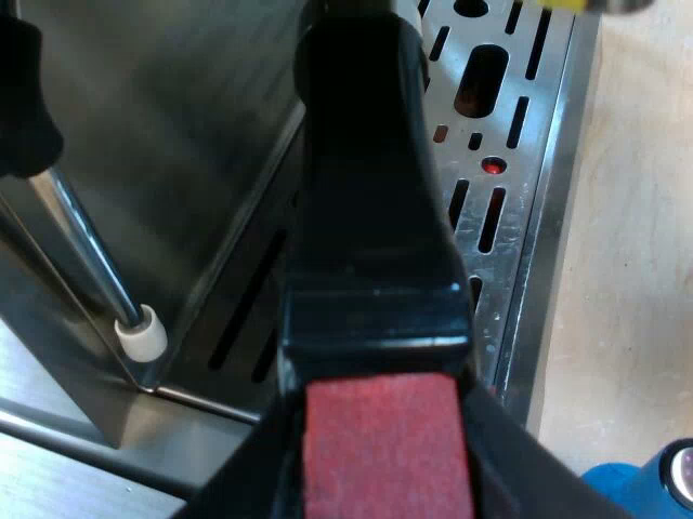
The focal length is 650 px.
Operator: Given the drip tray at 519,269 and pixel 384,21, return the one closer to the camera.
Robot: pixel 384,21
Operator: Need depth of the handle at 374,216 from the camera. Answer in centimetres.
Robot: about 9.6 cm
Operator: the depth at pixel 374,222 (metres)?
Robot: about 0.095 m
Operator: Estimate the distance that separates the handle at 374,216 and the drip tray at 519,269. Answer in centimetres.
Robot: about 16.9 cm
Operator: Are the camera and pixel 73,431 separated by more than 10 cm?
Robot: yep
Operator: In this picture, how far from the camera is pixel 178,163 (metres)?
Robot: about 0.212 m
